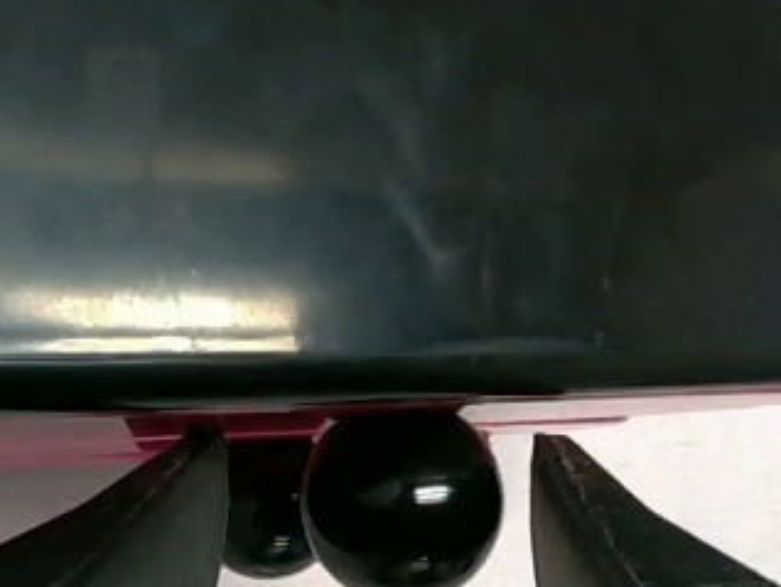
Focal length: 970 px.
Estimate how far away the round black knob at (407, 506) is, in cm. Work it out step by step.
Real size ≈ 2.9 cm
Endpoints: (303, 512), (502, 502)
Size in pixels = √((502 - 303)² + (512 - 502)²) = 199 px
Depth = focal length · real size / size in pixels = 970 · 2.9 / 199 = 14.1 cm
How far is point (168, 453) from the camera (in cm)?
13.4
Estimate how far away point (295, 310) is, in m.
0.108
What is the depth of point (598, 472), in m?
0.124
